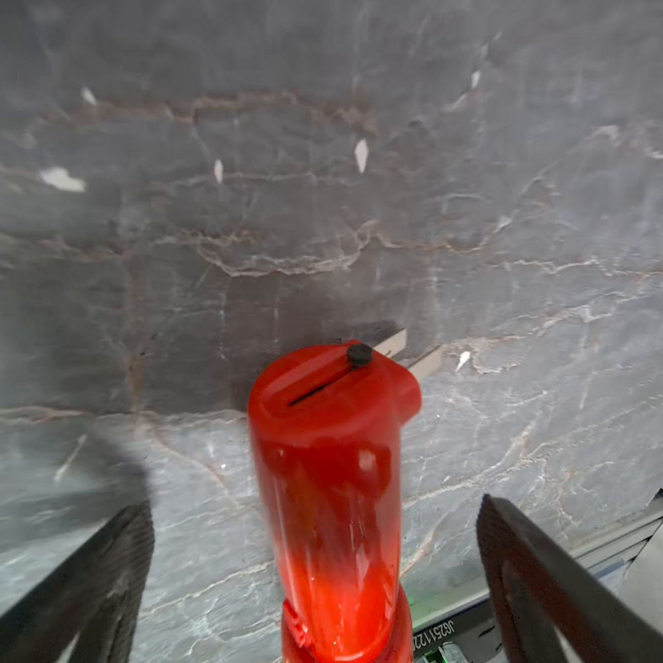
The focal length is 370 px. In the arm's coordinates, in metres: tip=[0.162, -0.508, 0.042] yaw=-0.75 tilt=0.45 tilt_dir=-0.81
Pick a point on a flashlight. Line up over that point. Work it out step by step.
Flashlight: pixel (326, 470)
Spot straight below the gripper: (317, 527)
Offset right in the image ≈ -0.001 m
Offset up in the image ≈ 0.028 m
Image right, in the arm's axes = (cos(yaw), sin(yaw)) = (cos(-0.75), sin(-0.75)) = (0.732, -0.682)
Image up, in the arm's axes = (-sin(yaw), cos(yaw)) = (0.682, 0.732)
Move = offset right · image right + offset up · image up = -0.001 · (0.732, -0.682) + 0.028 · (0.682, 0.732) = (0.018, 0.021) m
Goal = tip + move = (0.162, -0.508) + (0.018, 0.021) = (0.180, -0.487) m
Length of the move = √(0.018² + 0.021²) = 0.028 m
Lined up before moving (within 0.02 m)? 0.028 ≥ 0.02, so no
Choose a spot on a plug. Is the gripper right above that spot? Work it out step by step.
Plug: pixel (393, 342)
Spot straight below the gripper: (317, 527)
Offset right in the image ≈ 0.036 m
Offset up in the image ≈ 0.031 m
Image right, in the arm's axes = (cos(yaw), sin(yaw)) = (cos(-0.75), sin(-0.75)) = (0.732, -0.682)
Image up, in the arm's axes = (-sin(yaw), cos(yaw)) = (0.682, 0.732)
Move = offset right · image right + offset up · image up = 0.036 · (0.732, -0.682) + 0.031 · (0.682, 0.732) = (0.047, -0.002) m
Goal = tip + move = (0.162, -0.508) + (0.047, -0.002) = (0.209, -0.510) m
Length of the move = √(0.047² + (-0.002)²) = 0.047 m
Lined up (within 0.02 m)? 0.047 ≥ 0.02, so no
